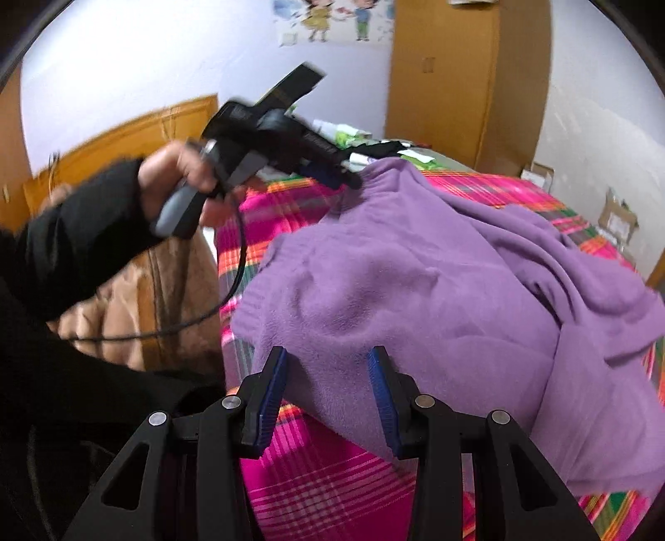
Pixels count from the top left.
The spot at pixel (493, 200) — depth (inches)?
14.0 inches
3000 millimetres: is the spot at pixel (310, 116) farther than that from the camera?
no
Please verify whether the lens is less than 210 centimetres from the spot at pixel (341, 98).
yes
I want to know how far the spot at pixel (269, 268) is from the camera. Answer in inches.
7.5 inches
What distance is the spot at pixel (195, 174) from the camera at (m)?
0.179 metres
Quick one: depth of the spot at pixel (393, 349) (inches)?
5.2 inches
